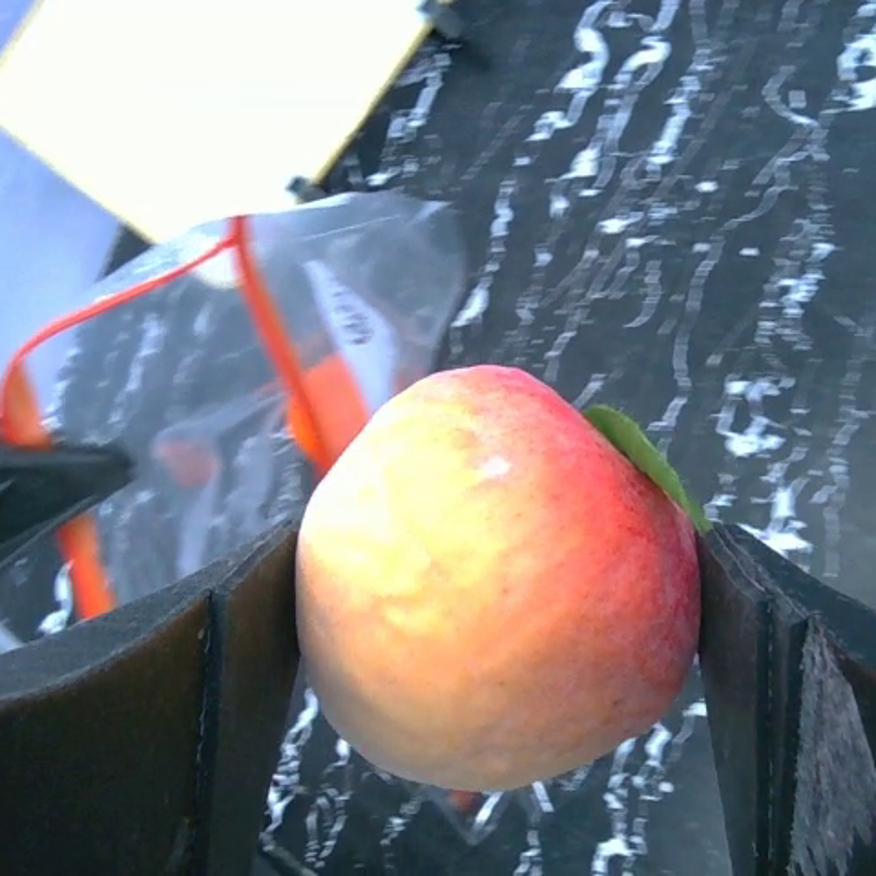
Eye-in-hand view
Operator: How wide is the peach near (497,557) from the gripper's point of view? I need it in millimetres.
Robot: 63 mm
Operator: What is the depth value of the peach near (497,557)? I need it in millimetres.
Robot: 112 mm
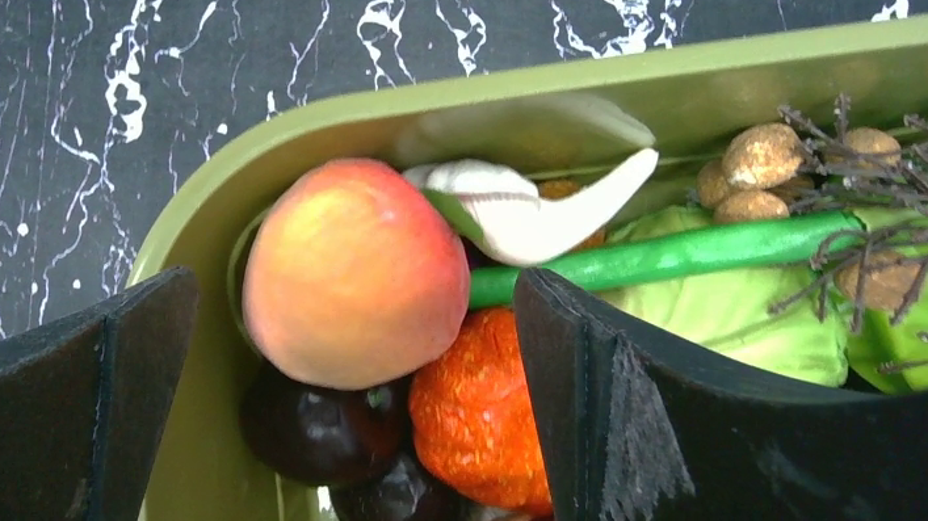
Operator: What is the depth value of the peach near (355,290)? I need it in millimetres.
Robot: 156 mm
